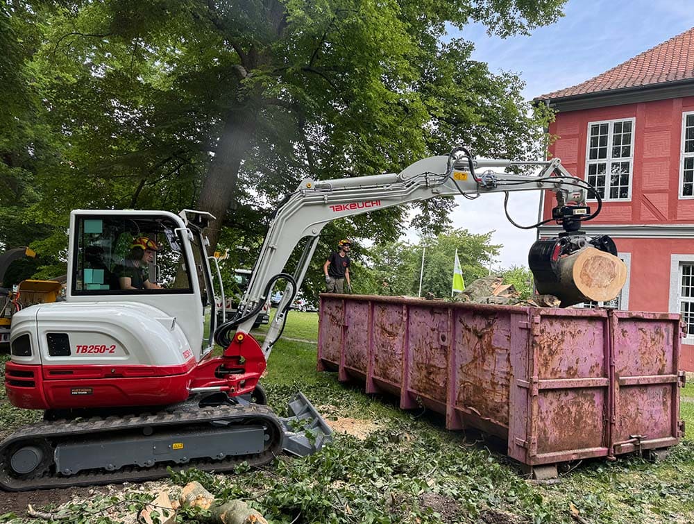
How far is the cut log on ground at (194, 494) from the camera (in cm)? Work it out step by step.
Opposite edges: (179, 496), (214, 496)
True size ≈ 25.4 cm
Size in pixels = 214 - 179 = 35 px
Focal length ≈ 500 px
Depth = focal length × true size / size in pixels = 500 × 25.4 / 35 = 362.9 cm
